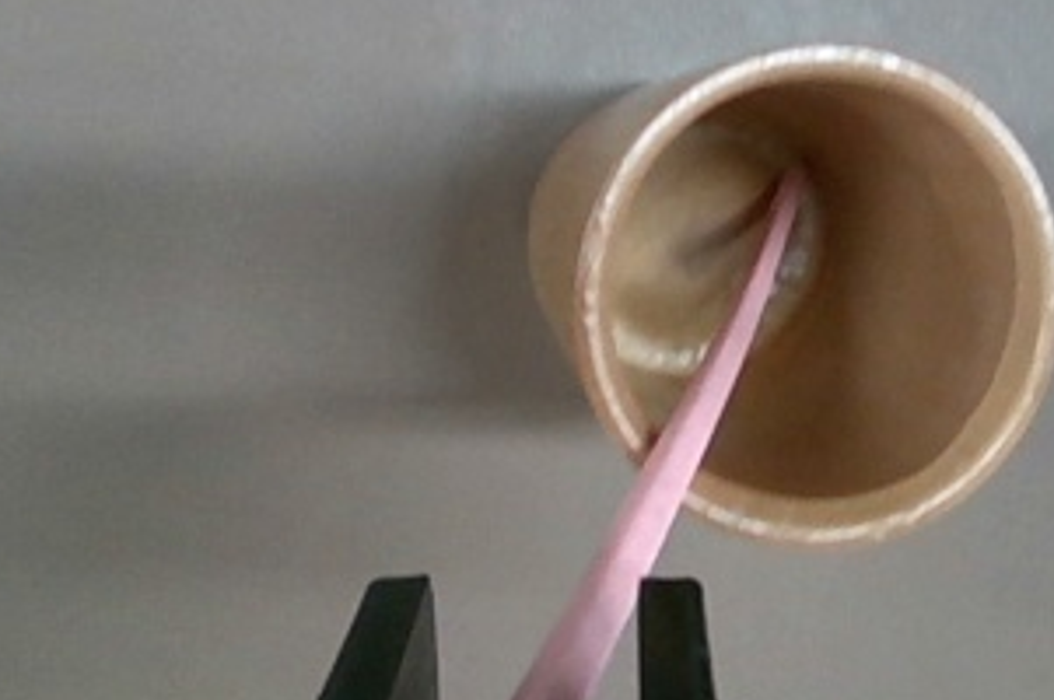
Would you say the orange-brown cup or the pink chopstick is farther from the camera? orange-brown cup
Teleop here, how wide is the orange-brown cup so I can set the jaws, in cm? Number only. 8.0
How much distance lies between the pink chopstick at (681, 460) and the orange-brown cup at (919, 362), point to point, in cm? Number only. 7.7
